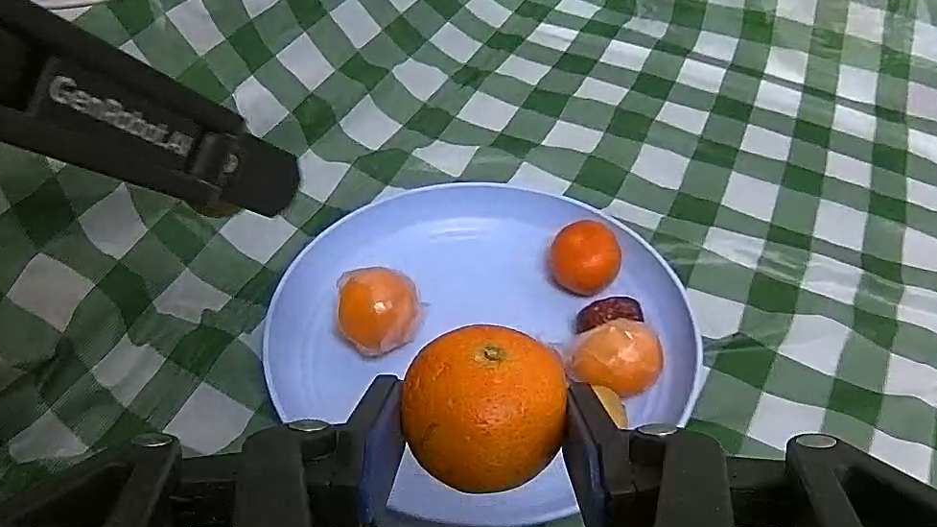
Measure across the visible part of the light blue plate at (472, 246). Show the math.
Real size ≈ 19.7 cm
Edge pixels: (272, 301), (688, 306)
Size in pixels = √((688 − 272)² + (306 − 301)²) = 416 px
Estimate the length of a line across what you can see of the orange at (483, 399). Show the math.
Real size ≈ 3.2 cm
Edge pixels: (483, 325), (483, 491)
Size in pixels = 491 − 325 = 166 px
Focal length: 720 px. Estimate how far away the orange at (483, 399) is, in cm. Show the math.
Depth = focal length × real size / size in pixels = 720 × 3.2 / 166 = 13.9 cm
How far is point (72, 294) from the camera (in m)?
0.287
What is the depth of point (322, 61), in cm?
45.3
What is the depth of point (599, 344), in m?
0.309
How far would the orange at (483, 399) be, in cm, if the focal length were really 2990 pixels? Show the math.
Depth = focal length × real size / size in pixels = 2990 × 3.2 / 166 = 57.6 cm
